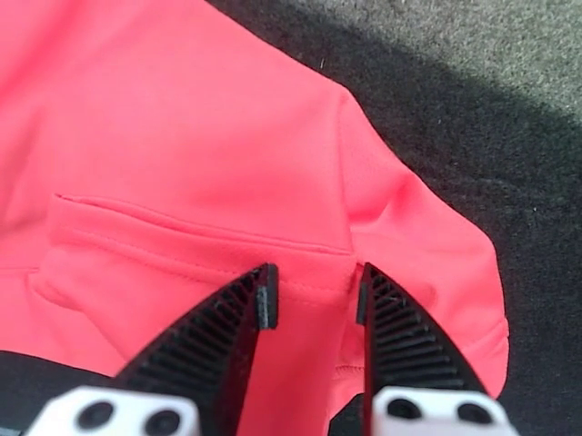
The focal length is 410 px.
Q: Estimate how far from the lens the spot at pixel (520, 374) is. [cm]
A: about 19.6 cm
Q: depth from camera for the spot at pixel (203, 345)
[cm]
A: about 9.5 cm
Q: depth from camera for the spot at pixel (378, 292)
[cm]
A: about 11.5 cm
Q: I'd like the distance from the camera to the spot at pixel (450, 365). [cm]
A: about 8.7 cm
